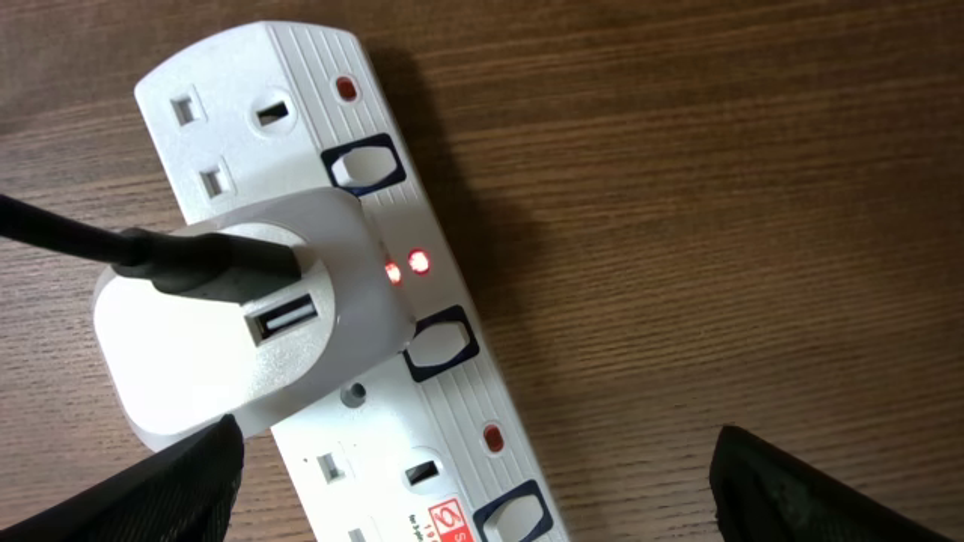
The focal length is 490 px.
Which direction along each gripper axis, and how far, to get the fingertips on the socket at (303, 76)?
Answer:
5.0 centimetres to the left, then 6.4 centimetres up, then 7.6 centimetres forward
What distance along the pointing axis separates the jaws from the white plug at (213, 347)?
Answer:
around 1.4 centimetres
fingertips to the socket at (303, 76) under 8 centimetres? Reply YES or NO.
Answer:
NO
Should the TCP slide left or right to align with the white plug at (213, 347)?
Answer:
left
